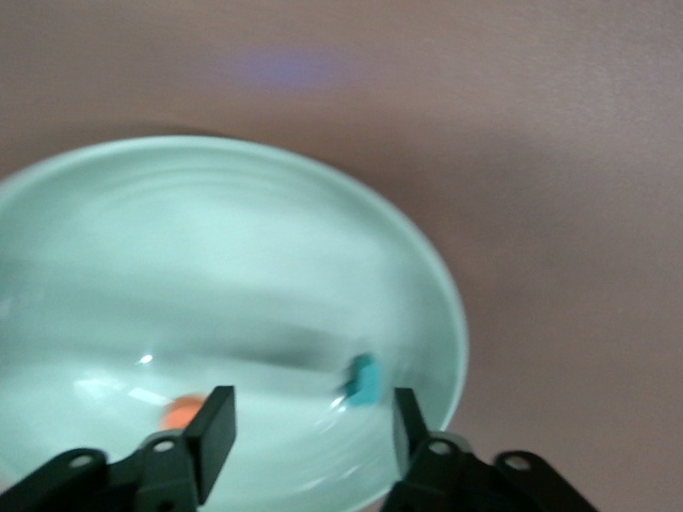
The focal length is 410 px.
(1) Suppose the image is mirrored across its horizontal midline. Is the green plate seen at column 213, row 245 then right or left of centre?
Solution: left
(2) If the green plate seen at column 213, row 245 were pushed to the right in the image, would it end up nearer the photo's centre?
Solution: yes
